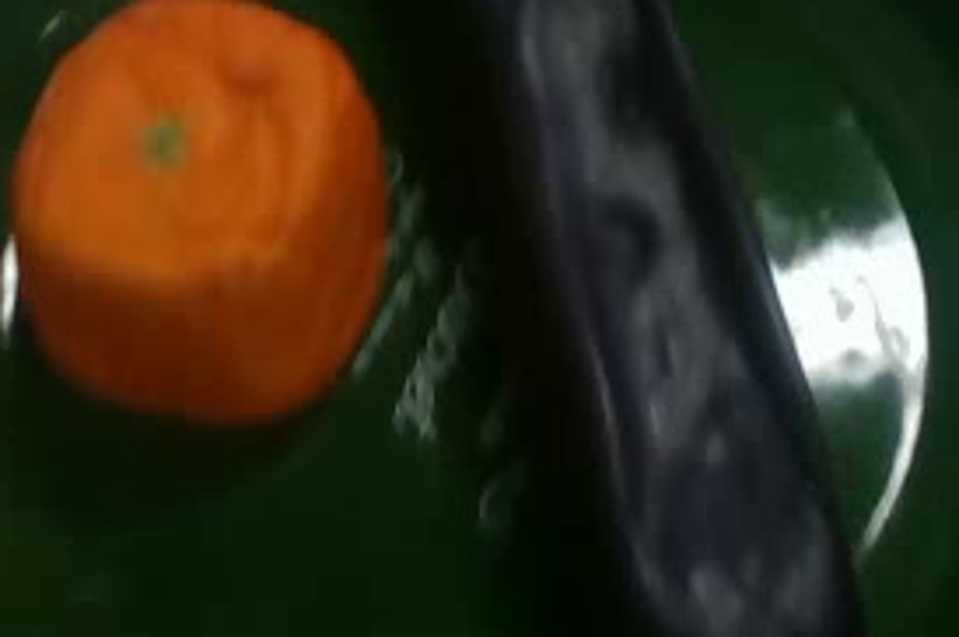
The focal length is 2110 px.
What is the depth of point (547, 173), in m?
0.34
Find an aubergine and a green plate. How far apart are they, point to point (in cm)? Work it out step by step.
Aubergine: at (631, 271), depth ~ 32.6 cm
Green plate: at (309, 617), depth ~ 35.0 cm
Offset across the image ~ 7.4 cm
Depth offset = 35.0 - 32.6 = 2.4 cm
Distance = sqrt(offset across the image**2 + depth offset**2) = sqrt(7.4**2 + 2.4**2) = 7.8 cm
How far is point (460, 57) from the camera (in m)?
0.36
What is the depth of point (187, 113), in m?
0.33
